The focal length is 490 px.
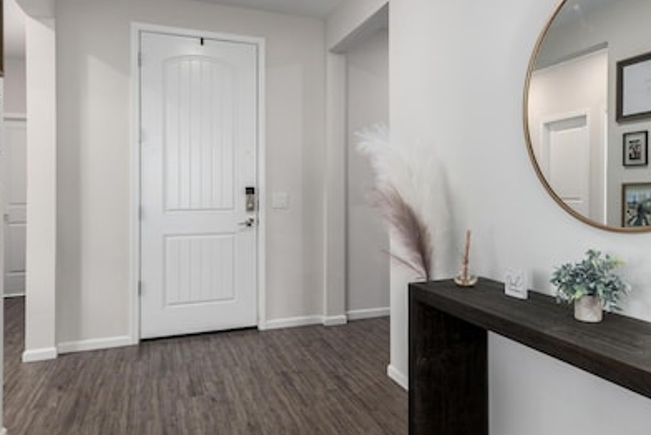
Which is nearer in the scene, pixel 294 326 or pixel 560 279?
pixel 560 279

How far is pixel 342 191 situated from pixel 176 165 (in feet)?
4.51

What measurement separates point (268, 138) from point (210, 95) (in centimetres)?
57

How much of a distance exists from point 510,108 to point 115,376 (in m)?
2.87

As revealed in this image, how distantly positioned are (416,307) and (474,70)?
3.65ft

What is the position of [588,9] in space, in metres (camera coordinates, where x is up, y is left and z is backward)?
(0.70, -0.89, -1.55)

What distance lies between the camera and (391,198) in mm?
2350

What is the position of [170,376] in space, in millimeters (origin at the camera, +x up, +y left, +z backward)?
(-995, 963, -3281)

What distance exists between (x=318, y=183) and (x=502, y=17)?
2565 millimetres

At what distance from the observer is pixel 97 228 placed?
12.6ft

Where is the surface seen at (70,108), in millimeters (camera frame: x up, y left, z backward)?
(791, 1814, -3730)

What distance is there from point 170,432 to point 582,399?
1.90 meters

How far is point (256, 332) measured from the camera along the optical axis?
4190mm

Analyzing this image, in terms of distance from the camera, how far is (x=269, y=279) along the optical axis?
427 cm

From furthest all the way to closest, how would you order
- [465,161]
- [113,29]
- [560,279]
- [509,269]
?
[113,29]
[465,161]
[509,269]
[560,279]

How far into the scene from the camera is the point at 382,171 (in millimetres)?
2405

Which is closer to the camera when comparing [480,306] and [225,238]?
[480,306]

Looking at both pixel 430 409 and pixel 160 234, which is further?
pixel 160 234

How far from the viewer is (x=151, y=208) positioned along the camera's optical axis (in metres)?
3.97

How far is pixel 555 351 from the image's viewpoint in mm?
1337

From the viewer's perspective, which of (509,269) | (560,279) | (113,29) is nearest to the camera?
(560,279)

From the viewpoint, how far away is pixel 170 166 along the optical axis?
399 cm

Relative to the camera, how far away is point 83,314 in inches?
151
